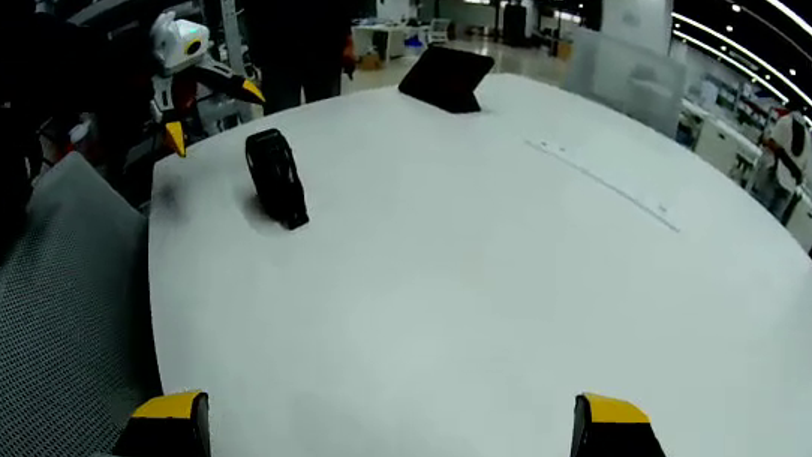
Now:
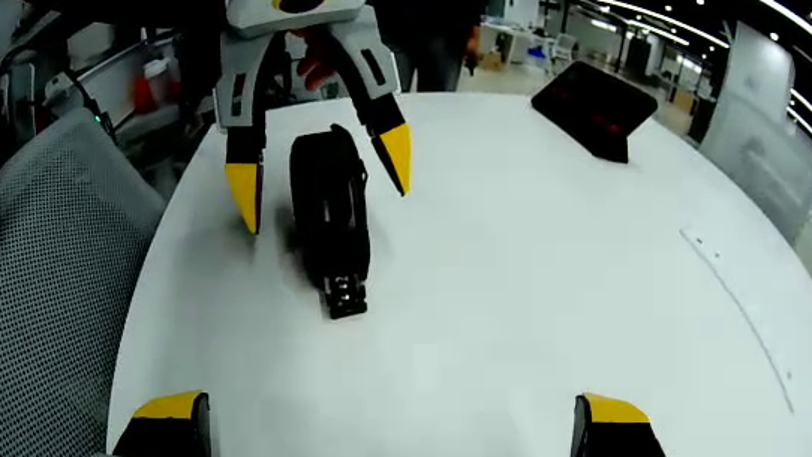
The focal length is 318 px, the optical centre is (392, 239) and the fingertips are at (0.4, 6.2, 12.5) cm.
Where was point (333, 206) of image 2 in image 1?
[280, 165]
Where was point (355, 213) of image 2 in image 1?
[293, 172]
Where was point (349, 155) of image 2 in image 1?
[281, 141]
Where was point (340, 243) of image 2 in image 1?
[288, 190]
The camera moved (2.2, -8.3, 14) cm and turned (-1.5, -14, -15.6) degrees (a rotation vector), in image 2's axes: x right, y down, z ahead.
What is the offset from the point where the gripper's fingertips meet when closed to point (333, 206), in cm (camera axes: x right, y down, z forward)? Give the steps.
Same point in image 1: (280, 165)
Lens distortion: too large to triangulate
Depth by eye ≈ 19.0 cm
Right of the camera = (x - centre x) · depth / focal length = (333 - 392) · 19.0 / 318 = -3.5 cm
Down from the camera = (y - centre y) · depth / focal length = (206 - 239) · 19.0 / 318 = -2.0 cm
From the fingertips = (right, down, depth) - fingertips = (-3.5, -2.0, 19.0) - (0.4, 6.2, 12.5) = (-3.9, -8.2, 6.5) cm
If I closed now, would that point be between the fingertips? no
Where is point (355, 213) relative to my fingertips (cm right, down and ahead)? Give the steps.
Same point in image 1: (293, 172)
Lens distortion: too large to triangulate
Depth by eye ≈ 19.1 cm
Right of the camera = (x - centre x) · depth / focal length = (355 - 392) · 19.1 / 318 = -2.2 cm
Down from the camera = (y - centre y) · depth / focal length = (213 - 239) · 19.1 / 318 = -1.6 cm
From the fingertips = (right, down, depth) - fingertips = (-2.2, -1.6, 19.1) - (0.4, 6.2, 12.5) = (-2.6, -7.8, 6.6) cm
If I closed now, would that point be between the fingertips? no
